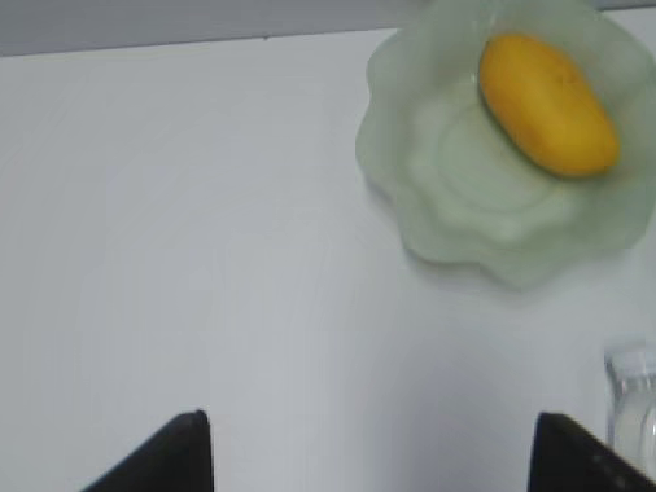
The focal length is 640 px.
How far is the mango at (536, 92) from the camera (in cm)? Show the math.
Actual span ≈ 11.1 cm
Endpoints: (499, 37), (591, 173)
Span in pixels = sqrt((591 - 499)^2 + (173 - 37)^2) = 164 px
Depth = focal length * actual span / span in pixels = 640 * 11.1 / 164 = 43.3 cm
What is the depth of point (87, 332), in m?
0.451
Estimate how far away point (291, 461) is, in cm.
42.9
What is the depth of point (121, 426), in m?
0.437
